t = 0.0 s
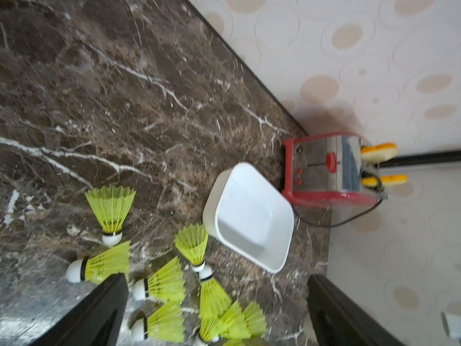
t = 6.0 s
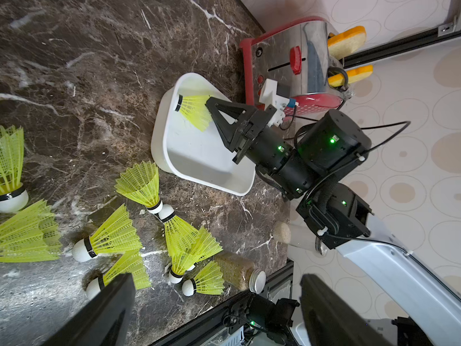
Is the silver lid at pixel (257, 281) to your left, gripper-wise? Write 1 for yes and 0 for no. 0
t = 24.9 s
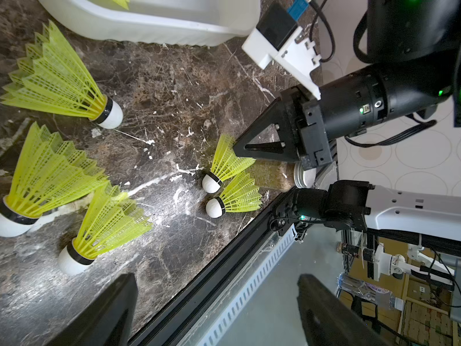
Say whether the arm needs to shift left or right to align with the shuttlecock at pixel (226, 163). Right!
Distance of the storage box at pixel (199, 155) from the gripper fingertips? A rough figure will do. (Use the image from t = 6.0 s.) I estimate 32cm.
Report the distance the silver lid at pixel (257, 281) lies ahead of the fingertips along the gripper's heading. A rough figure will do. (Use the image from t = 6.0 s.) Close to 19cm.
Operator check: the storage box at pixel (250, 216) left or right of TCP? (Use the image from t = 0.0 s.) From what I can see, right.
